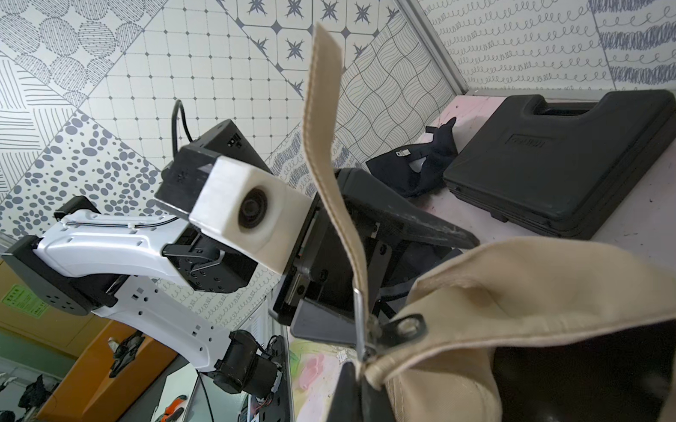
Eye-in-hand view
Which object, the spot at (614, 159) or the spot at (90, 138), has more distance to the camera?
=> The spot at (90, 138).
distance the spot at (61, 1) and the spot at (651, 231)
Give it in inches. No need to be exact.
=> 39 in.
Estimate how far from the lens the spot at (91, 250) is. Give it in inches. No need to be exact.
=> 13 in.
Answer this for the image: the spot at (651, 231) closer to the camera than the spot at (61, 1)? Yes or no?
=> Yes.
